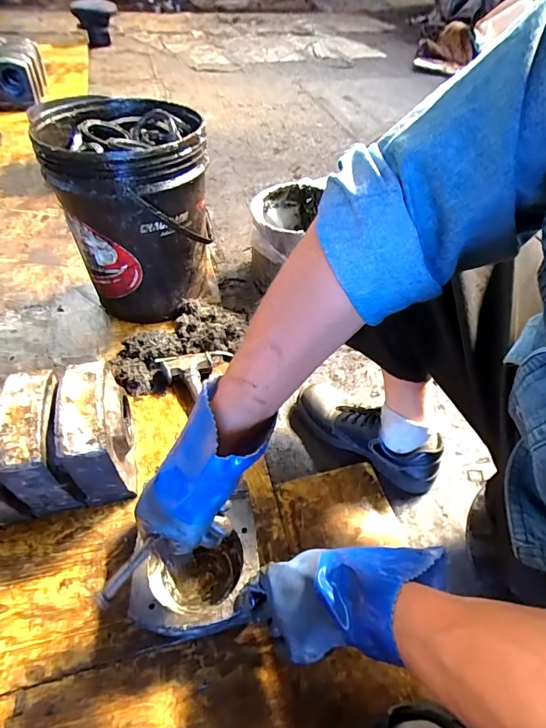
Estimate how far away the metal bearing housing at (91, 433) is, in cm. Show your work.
Edges: (88, 362), (99, 505)
Actual size ≈ 22.1 cm
Size in pixels = √((99 − 88)² + (505 − 362)²) = 143 px
Focal length ≈ 400 px
Distance = focal length × actual size ÷ size in pixels = 400 × 22.1 ÷ 143 = 61.8 cm
